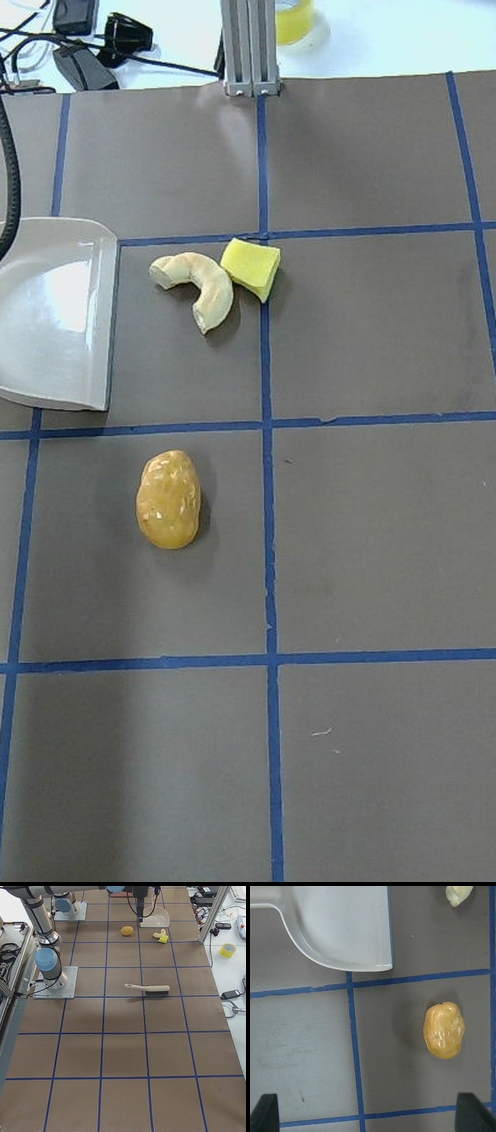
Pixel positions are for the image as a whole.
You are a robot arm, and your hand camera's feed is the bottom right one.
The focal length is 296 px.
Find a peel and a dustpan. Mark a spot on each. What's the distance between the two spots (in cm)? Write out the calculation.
Peel: pixel (460, 890), depth ≈ 44.0 cm
Dustpan: pixel (340, 930), depth ≈ 47.3 cm
Offset across the image ≈ 18.5 cm
Depth offset = 47.3 - 44.0 = 3.3 cm
Distance = √(offset across the image² + depth offset²) = √(18.5² + 3.3²) = 18.8 cm
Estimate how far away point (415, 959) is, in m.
0.48
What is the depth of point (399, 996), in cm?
49.5
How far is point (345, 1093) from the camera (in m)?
0.52
